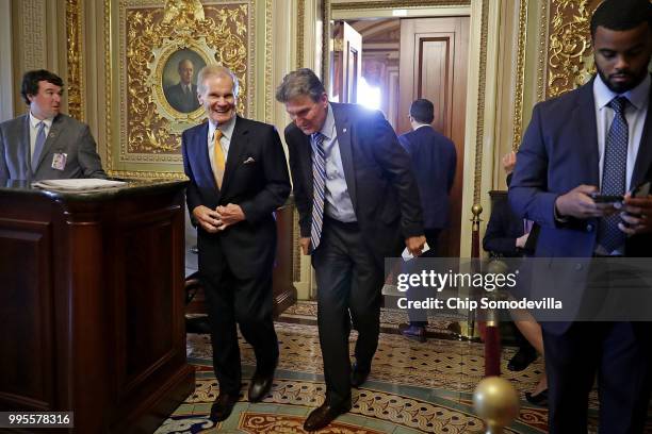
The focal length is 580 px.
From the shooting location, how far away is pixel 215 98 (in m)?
2.78

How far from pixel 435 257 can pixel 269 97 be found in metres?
2.09

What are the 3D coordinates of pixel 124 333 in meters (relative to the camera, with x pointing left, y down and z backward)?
(0.89, 0.51, -2.53)

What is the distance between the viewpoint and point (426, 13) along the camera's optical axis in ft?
19.2

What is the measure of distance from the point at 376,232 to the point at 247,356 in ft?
4.87

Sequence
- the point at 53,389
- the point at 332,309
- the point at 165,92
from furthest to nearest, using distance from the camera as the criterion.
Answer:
1. the point at 165,92
2. the point at 332,309
3. the point at 53,389

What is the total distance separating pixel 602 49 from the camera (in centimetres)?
164

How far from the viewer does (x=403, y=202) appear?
288 cm

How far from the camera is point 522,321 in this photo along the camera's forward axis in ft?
10.3

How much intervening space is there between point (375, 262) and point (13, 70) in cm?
406

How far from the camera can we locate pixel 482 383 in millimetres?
794

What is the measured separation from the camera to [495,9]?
471cm

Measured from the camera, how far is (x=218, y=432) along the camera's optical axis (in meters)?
2.75

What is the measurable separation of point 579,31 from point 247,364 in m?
3.57

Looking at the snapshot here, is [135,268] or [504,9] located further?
[504,9]

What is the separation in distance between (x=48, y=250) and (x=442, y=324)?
3247 mm

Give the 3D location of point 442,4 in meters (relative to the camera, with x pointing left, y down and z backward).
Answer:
(-1.18, -2.15, -5.82)

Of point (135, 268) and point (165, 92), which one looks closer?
point (135, 268)

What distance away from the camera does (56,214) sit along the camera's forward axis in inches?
91.0

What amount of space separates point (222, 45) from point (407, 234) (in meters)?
3.35

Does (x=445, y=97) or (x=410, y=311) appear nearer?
(x=410, y=311)

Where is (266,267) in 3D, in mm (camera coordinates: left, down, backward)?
(304, 260, -2957)

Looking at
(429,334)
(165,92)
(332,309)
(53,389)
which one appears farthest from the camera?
(165,92)
